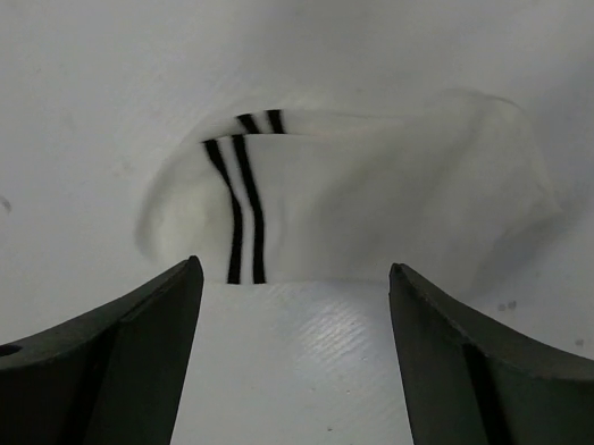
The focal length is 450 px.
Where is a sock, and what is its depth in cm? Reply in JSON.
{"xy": [294, 195], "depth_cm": 23.0}
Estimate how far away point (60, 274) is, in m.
0.254
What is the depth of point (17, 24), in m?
0.235
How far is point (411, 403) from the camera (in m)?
0.117
